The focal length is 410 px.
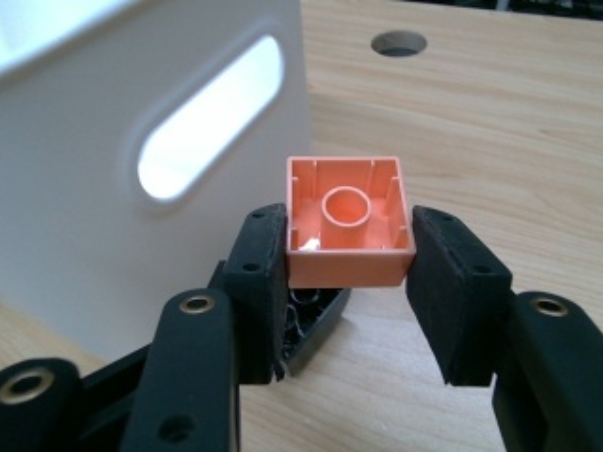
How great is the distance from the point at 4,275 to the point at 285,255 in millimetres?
87

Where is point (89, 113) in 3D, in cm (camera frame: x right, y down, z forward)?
(-5.4, -2.9, 10.6)

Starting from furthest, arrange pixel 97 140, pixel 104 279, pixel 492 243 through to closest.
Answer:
pixel 492 243 → pixel 104 279 → pixel 97 140

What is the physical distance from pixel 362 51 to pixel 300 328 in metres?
0.276

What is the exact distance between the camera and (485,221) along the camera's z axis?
0.229 m

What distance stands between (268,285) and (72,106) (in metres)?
0.069

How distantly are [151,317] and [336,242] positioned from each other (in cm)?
9.6

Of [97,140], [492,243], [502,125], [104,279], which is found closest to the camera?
[97,140]

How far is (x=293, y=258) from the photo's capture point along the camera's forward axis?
0.095 m

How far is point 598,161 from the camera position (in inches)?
9.74

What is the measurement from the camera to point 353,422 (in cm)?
17.1

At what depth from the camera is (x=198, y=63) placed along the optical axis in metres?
0.132

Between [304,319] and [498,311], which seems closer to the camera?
[498,311]

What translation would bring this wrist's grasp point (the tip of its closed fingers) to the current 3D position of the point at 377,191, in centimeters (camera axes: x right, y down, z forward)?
(1.0, -1.7, 1.0)

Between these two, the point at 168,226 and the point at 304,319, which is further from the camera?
the point at 304,319

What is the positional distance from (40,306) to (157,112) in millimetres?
76

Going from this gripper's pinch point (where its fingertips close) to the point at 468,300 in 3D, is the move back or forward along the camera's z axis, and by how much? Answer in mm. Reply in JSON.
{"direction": "back", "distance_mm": 39}

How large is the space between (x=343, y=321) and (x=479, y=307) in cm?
13.2

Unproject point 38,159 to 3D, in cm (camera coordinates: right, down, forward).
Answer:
(-6.3, -1.6, 10.1)

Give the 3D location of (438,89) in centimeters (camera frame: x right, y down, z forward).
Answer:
(10.7, -10.6, 31.5)

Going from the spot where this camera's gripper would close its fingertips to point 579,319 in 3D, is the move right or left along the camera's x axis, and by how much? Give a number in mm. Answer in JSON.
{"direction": "right", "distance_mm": 33}

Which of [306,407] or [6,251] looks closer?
[6,251]

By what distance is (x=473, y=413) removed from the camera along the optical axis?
0.167 meters

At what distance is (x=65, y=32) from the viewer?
0.094m

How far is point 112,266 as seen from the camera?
0.448ft

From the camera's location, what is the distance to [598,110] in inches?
10.93

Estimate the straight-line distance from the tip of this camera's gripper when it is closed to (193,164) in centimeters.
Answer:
7.3
